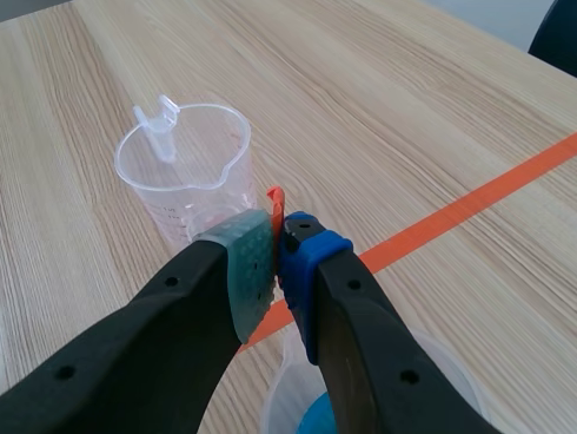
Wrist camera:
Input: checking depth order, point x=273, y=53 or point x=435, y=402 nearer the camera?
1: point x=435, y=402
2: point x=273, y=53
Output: 1
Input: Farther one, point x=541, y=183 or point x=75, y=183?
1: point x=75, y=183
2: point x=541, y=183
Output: 1
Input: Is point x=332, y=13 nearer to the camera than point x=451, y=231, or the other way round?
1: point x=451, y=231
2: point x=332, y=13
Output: 1
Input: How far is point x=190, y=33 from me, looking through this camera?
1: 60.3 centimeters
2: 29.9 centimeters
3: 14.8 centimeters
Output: 1
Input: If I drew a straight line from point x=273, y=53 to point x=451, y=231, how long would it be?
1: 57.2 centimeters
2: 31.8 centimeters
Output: 2
